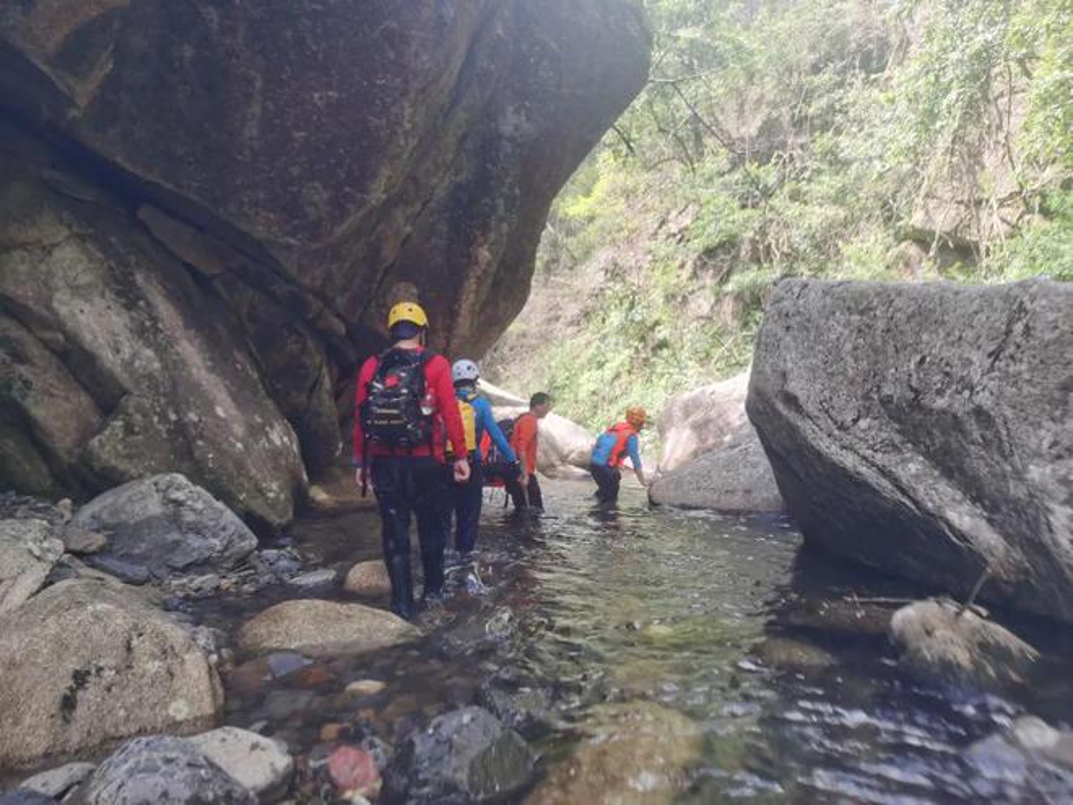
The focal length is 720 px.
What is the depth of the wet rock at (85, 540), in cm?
587.7
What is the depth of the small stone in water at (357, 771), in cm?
333.2
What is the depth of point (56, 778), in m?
2.990
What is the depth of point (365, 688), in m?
4.238
